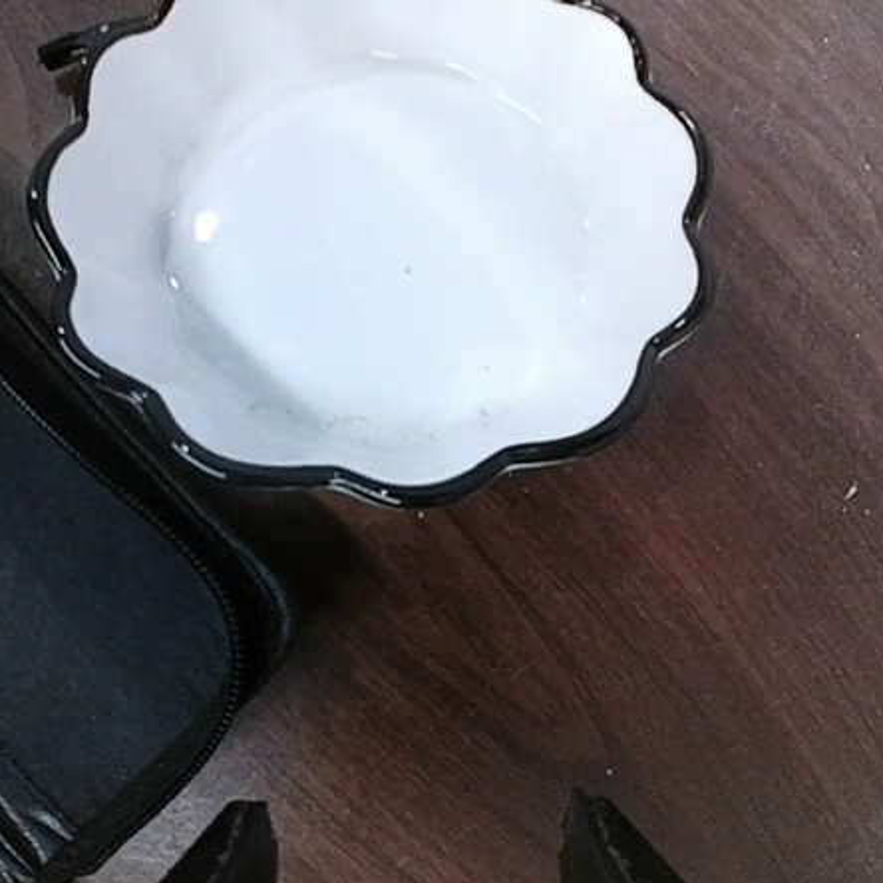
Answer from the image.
Q: Tell me whether the jaws would still fall short of the white bowl at <368, 239> once pushed 50mm along their axis. Return a boolean.
A: true
Q: Tell me whether the jaws would still fall short of the black case at <20, 635> once pushed 26mm along their axis. Return a boolean.
A: true
Q: Is the white bowl at <368, 239> on the left or right of the gripper as seen in the photo?
A: left
Q: Based on the wrist camera, what up or down move of the end effector aligns it with the white bowl at <368, 239>? In millimeters, please. Just the number. Use signs: + is down.
A: -76
Q: Compute the lateral displacement of the black case at <20, 635> from the center of the fingertips. In millimeters, please. Just the number. Count right as positive.
A: -93
